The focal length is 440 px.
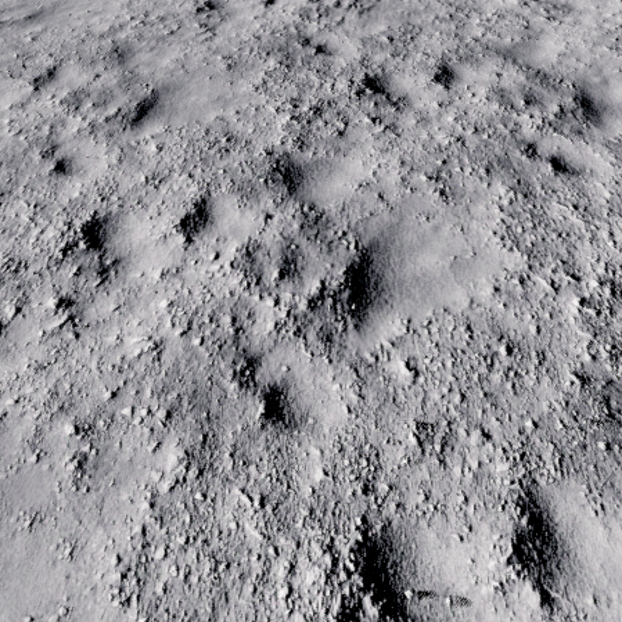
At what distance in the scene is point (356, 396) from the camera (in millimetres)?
3523

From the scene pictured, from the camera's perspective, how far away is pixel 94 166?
5.40m

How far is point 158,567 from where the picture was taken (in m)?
3.05

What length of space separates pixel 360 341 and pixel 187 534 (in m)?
1.88

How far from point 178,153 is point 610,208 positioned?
4922mm

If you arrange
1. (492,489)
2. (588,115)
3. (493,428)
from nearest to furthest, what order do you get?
(492,489) → (493,428) → (588,115)

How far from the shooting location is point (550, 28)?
261 inches

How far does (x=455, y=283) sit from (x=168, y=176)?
136 inches

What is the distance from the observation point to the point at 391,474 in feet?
10.5

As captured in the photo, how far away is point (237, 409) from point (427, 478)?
1519 millimetres

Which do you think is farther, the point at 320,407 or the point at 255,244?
the point at 255,244

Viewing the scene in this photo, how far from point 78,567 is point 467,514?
8.48ft

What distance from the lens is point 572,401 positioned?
333cm

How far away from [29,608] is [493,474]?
312 centimetres

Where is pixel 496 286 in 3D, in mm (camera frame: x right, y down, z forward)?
(1729, -237, 3973)

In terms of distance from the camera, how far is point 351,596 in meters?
2.84

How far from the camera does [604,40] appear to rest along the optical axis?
245 inches

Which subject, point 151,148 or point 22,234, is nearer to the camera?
point 22,234

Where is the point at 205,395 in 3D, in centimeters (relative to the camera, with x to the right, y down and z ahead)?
(-83, 67, 366)

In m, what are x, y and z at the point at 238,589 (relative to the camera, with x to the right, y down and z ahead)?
(-0.44, 1.75, 2.93)

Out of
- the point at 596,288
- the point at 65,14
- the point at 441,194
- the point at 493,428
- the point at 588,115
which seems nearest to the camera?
the point at 493,428

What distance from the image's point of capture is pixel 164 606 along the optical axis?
2.94 m

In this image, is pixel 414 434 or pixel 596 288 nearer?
pixel 414 434
